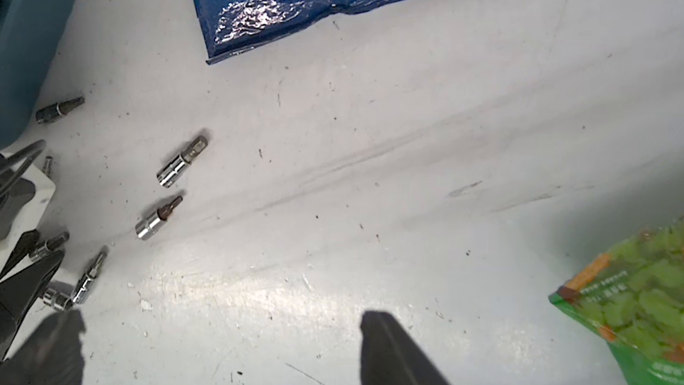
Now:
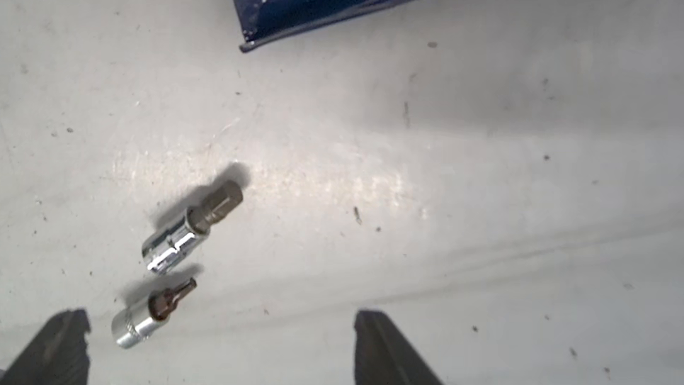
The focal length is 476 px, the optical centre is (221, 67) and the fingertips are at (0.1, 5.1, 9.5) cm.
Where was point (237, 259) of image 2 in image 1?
[203, 184]
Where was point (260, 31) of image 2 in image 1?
[214, 58]
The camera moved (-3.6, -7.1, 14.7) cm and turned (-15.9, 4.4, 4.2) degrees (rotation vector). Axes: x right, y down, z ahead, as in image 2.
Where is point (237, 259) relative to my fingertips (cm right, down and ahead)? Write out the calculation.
In image 1: (203, 184)
Lens distortion: small
Without the rotation = (203, 184) rotated by (15.9, -4.4, -4.2) degrees = (171, 52)
Parallax in y = 52 - 259 = -207 px
Pixels from centre = 52 - 67 = -15 px
Depth = (focal length * move down - pixels from centre * move ahead) / parallax = (476 * (-7.1) - (-15) * 14.7) / (-207) = (-3379.6 - (-220.5)) / (-207) = -3159.1 / (-207) = 15.3 cm
Right of the camera ~ 0.5 cm
Down from the camera ~ 5.8 cm
Offset = (right, down, depth) - fingertips = (0.5, 5.8, 15.3) - (0.1, 5.1, 9.5) = (0.4, 0.7, 5.8) cm
Would the fingertips close on that exact spot? no
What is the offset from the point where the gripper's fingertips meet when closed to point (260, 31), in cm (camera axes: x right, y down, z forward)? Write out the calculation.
In image 1: (214, 58)
Lens distortion: small
Without the rotation = (214, 58) rotated by (15.9, -4.4, -4.2) degrees = (170, -77)
Parallax in y = -77 - 31 = -108 px
Pixels from centre = -77 - 67 = -144 px
Depth = (focal length * move down - pixels from centre * move ahead) / parallax = (476 * (-7.1) - (-144) * 14.7) / (-108) = (-3379.6 - (-2116.8)) / (-108) = -1262.8 / (-108) = 11.7 cm
Right of the camera = (x - centre x) * depth / focal length = (260 - 221) * 11.7 / 476 = 1.0 cm
Down from the camera = (y - centre y) * depth / focal length = (31 - 67) * 11.7 / 476 = -0.9 cm
Offset = (right, down, depth) - fingertips = (1.0, -0.9, 11.7) - (0.1, 5.1, 9.5) = (0.9, -6.0, 2.2) cm
Would the fingertips close on that exact spot? no
